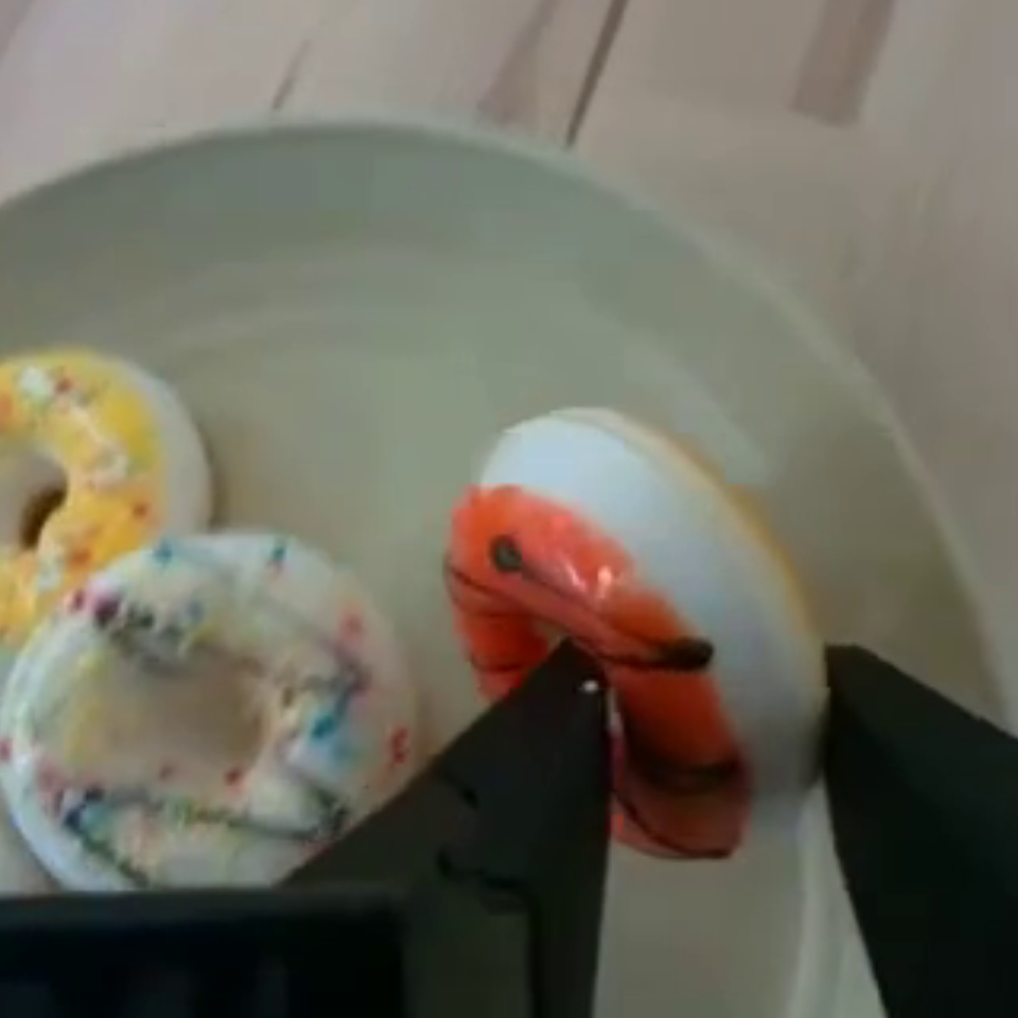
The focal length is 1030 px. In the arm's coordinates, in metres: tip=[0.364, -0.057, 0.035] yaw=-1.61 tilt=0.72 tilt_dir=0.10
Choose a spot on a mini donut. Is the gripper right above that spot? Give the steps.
Mini donut: at (631, 663)
Spot straight below the gripper: (728, 686)
Offset right in the picture ≈ -0.008 m
Offset up in the picture ≈ 0.000 m
Picture right, in the arm's axes = (cos(yaw), sin(yaw)) = (cos(-1.61), sin(-1.61)) = (-0.039, -0.999)
Picture up, in the arm's axes = (-sin(yaw), cos(yaw)) = (0.999, -0.039)
Move = offset right × picture right + offset up × picture up = -0.008 × (-0.039, -0.999) + 0.000 × (0.999, -0.039) = (0.000, 0.008) m
New position = tip + move = (0.364, -0.057) + (0.000, 0.008) = (0.364, -0.049) m
Length of the move = √(0.000² + 0.008²) = 0.008 m
Lined up (within 0.02 m)? 0.008 < 0.02, so yes
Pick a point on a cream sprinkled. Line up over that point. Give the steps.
Cream sprinkled: at (205, 704)
Spot straight below the gripper: (728, 686)
Offset right in the picture ≈ -0.061 m
Offset up in the picture ≈ 0.001 m
Picture right, in the arm's axes = (cos(yaw), sin(yaw)) = (cos(-1.61), sin(-1.61)) = (-0.039, -0.999)
Picture up, in the arm's axes = (-sin(yaw), cos(yaw)) = (0.999, -0.039)
Move = offset right × picture right + offset up × picture up = -0.061 × (-0.039, -0.999) + 0.001 × (0.999, -0.039) = (0.003, 0.061) m
New position = tip + move = (0.364, -0.057) + (0.003, 0.061) = (0.367, 0.004) m
Length of the move = √(0.003² + 0.061²) = 0.061 m
Already lined up (within 0.02 m)? 0.061 ≥ 0.02, so no
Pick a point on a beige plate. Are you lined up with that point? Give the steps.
Beige plate: at (373, 243)
Spot straight below the gripper: (728, 686)
Offset right in the picture ≈ -0.053 m
Offset up in the picture ≈ 0.075 m
Picture right, in the arm's axes = (cos(yaw), sin(yaw)) = (cos(-1.61), sin(-1.61)) = (-0.039, -0.999)
Picture up, in the arm's axes = (-sin(yaw), cos(yaw)) = (0.999, -0.039)
Move = offset right × picture right + offset up × picture up = -0.053 × (-0.039, -0.999) + 0.075 × (0.999, -0.039) = (0.077, 0.050) m
New position = tip + move = (0.364, -0.057) + (0.077, 0.050) = (0.441, -0.007) m
Length of the move = √(0.077² + 0.050²) = 0.092 m
Lined up (within 0.02 m)? 0.092 ≥ 0.02, so no
